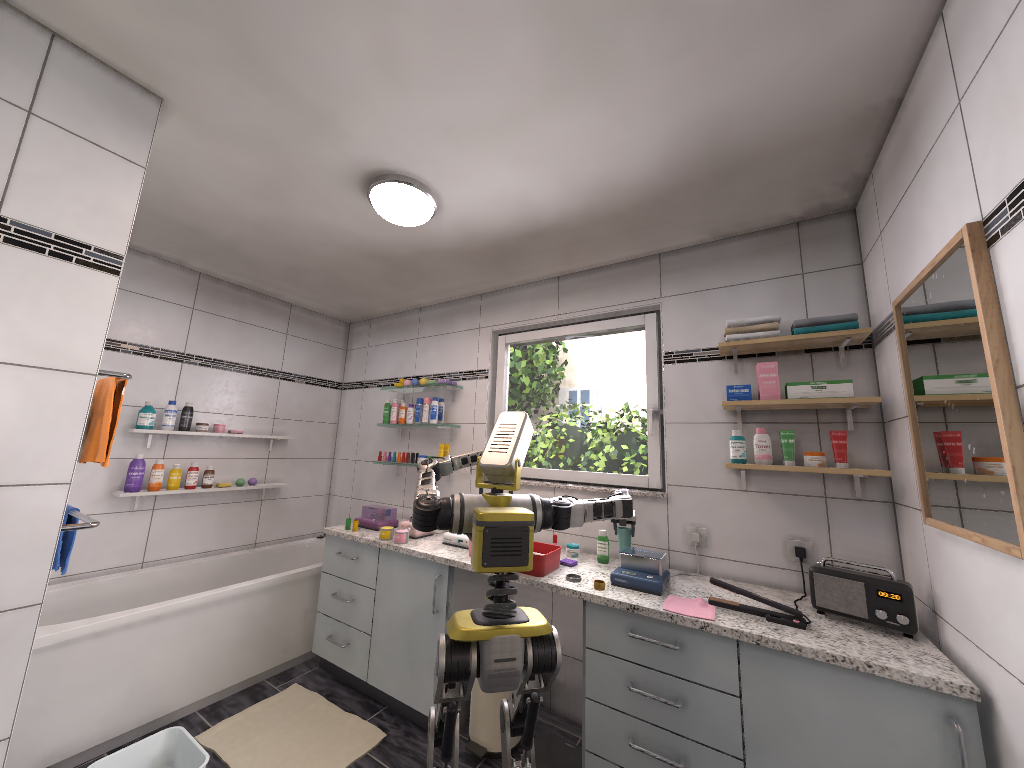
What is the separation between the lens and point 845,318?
1434 millimetres

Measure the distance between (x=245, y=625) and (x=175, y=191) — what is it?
2183 mm

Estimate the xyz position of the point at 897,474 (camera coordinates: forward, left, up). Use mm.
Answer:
(1354, -1400, -329)

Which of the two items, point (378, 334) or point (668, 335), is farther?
point (378, 334)

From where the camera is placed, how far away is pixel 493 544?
1056 mm

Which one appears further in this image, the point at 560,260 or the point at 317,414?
the point at 317,414

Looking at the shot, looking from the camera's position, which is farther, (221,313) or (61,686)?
(221,313)

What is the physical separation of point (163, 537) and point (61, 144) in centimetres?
219.3

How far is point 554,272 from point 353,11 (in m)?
1.525

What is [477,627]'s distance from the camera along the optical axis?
0.992 metres

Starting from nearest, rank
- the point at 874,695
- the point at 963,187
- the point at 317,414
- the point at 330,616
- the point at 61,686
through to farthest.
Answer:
the point at 963,187
the point at 874,695
the point at 61,686
the point at 330,616
the point at 317,414

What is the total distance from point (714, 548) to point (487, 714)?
1.246 meters

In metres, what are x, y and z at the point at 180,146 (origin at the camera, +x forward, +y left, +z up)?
(1.420, 1.262, 0.904)

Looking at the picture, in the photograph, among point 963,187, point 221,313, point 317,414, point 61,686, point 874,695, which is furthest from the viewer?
point 317,414

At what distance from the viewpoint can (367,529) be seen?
229.7 centimetres

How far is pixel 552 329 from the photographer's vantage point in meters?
2.348

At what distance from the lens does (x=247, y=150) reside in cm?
142.6

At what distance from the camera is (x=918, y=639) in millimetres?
1136

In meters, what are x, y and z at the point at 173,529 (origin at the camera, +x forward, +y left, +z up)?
(2.304, 2.092, -0.899)

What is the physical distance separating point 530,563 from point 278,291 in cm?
273.8

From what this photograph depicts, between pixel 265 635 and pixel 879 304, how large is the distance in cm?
331.0

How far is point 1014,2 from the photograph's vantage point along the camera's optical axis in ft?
2.235

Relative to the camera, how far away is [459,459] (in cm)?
150.0
